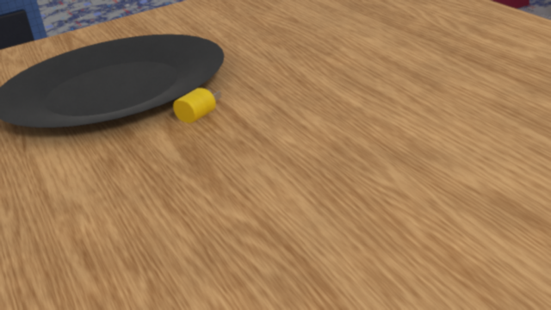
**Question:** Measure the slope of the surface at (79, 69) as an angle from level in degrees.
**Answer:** 17

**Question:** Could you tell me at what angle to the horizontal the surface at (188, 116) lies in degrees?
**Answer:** 90

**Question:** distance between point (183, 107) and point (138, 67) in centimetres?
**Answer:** 18

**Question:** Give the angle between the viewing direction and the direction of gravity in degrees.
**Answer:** 63

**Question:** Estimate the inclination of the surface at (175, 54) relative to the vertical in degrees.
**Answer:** 73

